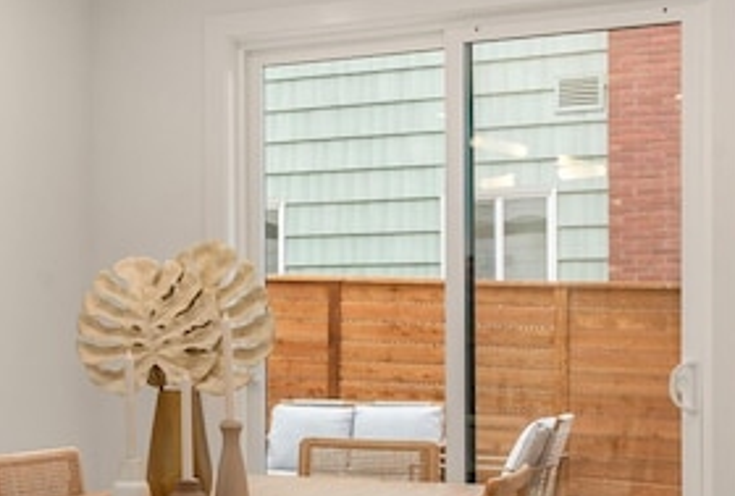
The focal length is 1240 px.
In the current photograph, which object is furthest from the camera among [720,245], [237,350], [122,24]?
[122,24]

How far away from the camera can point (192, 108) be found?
4804 mm

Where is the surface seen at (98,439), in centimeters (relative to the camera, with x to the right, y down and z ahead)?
(-105, 75, 477)

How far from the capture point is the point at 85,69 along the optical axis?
16.0 ft

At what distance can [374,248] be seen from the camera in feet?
15.6

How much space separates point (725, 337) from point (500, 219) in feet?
2.84

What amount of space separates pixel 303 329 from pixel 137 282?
8.37 feet

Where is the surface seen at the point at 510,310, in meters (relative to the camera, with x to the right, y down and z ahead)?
(0.50, 0.23, 4.49)

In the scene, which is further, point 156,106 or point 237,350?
point 156,106

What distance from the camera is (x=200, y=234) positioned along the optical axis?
476cm

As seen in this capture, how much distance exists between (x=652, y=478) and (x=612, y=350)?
17.9 inches

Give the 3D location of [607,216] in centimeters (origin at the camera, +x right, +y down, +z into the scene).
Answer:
(81, -10, 443)

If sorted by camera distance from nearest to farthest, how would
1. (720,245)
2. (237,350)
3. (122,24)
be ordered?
(237,350), (720,245), (122,24)

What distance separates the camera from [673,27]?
4417mm

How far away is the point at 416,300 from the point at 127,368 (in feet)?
8.04

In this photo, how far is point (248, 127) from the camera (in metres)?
4.88

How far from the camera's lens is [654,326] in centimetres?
436

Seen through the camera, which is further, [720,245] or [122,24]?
[122,24]

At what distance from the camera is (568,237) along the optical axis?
4443 mm

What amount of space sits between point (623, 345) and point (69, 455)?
2085mm

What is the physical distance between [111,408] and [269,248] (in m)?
0.88

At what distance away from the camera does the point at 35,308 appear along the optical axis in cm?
442

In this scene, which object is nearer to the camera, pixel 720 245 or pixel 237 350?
pixel 237 350
